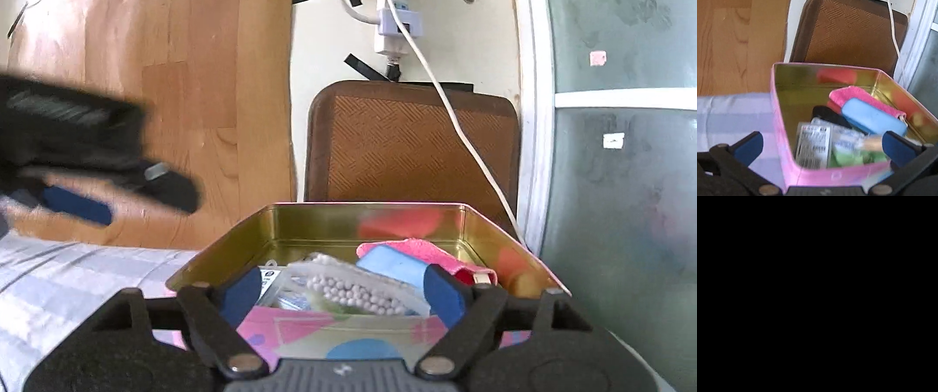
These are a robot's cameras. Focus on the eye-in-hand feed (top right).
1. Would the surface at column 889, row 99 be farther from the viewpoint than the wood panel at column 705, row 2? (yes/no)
yes
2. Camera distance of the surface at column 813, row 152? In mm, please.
261
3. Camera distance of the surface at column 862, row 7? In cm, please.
43.8
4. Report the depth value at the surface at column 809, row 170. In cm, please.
18.9
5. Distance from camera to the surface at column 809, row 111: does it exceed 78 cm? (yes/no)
no
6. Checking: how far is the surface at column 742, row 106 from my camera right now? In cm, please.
37.4
